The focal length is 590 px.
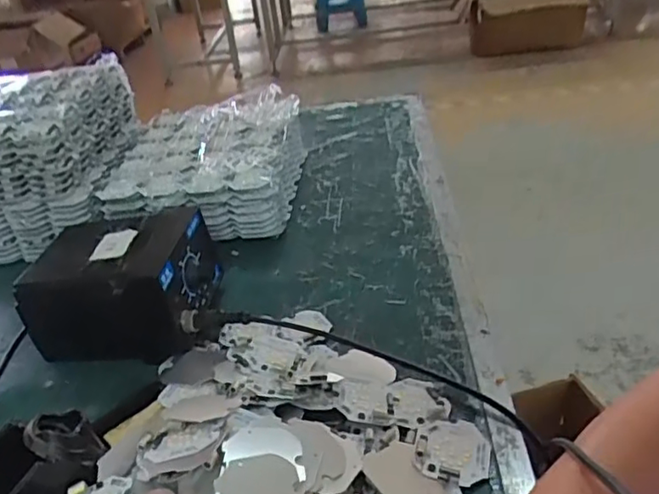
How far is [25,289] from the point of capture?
47.8 centimetres

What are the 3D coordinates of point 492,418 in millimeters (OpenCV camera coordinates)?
(112, 119, 418)

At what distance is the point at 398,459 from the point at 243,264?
0.29 meters

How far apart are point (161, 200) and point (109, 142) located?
157 mm

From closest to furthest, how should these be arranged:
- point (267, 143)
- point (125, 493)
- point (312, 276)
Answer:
point (125, 493), point (312, 276), point (267, 143)

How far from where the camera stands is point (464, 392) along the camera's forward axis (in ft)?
1.42

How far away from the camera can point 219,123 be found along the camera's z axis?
2.387ft

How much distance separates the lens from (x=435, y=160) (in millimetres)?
765

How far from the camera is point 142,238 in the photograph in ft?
1.64

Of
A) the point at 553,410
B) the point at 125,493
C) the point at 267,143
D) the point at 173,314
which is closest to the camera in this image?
the point at 125,493

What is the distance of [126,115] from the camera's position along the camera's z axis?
29.39 inches

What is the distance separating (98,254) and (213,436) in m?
0.22

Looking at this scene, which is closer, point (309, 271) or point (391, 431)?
point (391, 431)

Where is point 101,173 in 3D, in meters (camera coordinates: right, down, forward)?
(-0.262, -0.084, 0.671)

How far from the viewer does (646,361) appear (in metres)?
1.48

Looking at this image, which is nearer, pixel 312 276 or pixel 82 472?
pixel 82 472

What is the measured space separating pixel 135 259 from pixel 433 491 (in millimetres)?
282

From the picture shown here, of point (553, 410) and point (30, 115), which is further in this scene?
point (553, 410)

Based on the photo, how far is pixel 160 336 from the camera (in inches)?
19.28

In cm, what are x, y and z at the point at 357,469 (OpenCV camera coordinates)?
(1.7, 13.6, 36.4)

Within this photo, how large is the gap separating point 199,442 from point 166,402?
8.6 cm

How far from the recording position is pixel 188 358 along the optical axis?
18.99 inches

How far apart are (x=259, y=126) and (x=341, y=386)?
375mm
